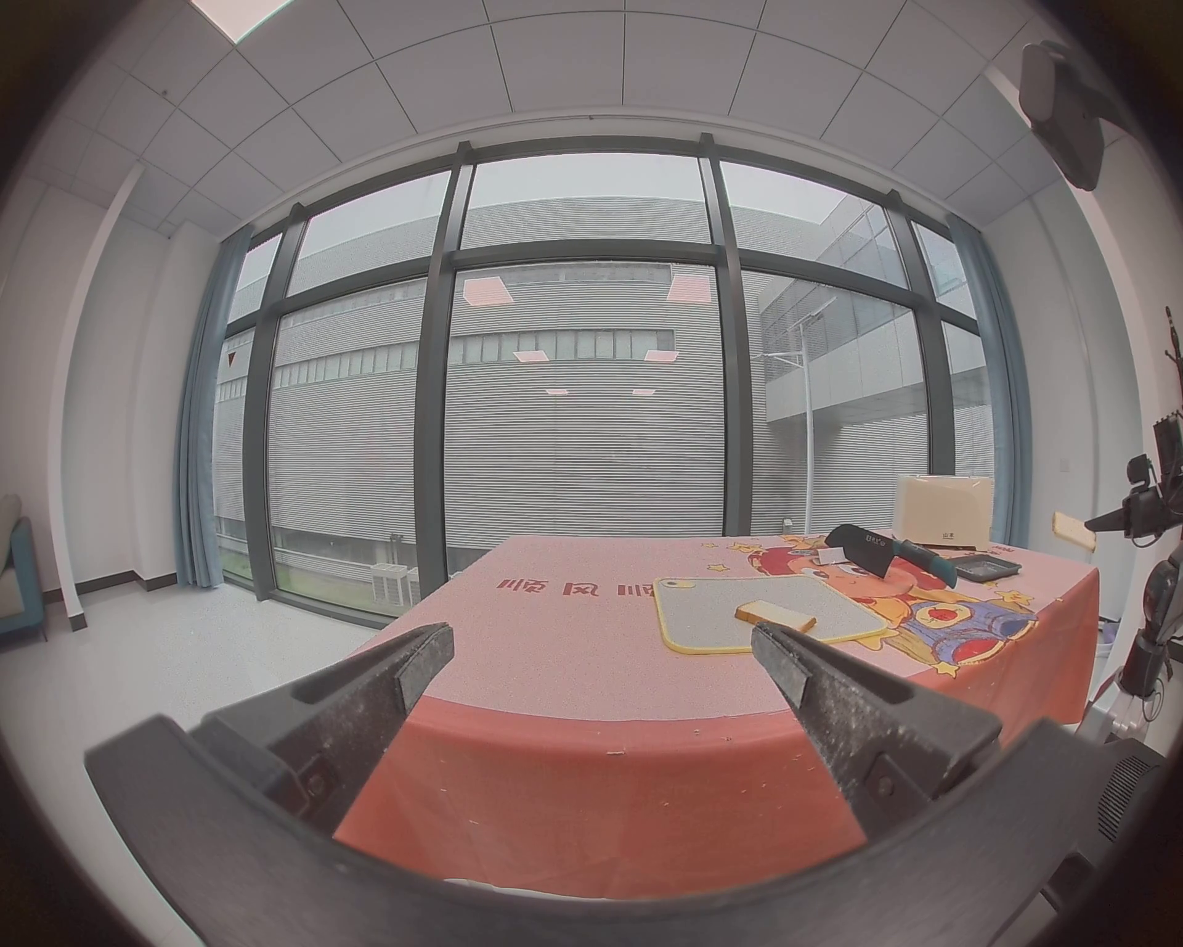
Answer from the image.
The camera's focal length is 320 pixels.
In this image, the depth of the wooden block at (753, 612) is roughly 0.32 metres.
